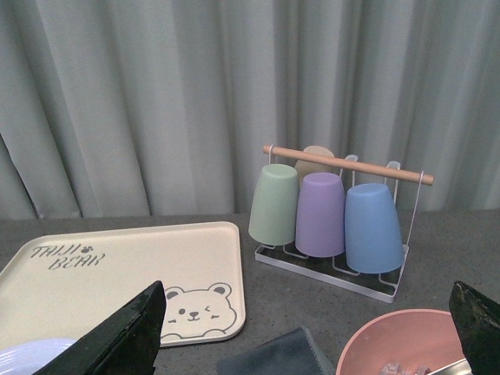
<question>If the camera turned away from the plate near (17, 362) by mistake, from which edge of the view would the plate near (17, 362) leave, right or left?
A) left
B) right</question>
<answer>A) left</answer>
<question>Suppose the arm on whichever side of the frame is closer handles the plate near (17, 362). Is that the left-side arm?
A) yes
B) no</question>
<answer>A) yes</answer>
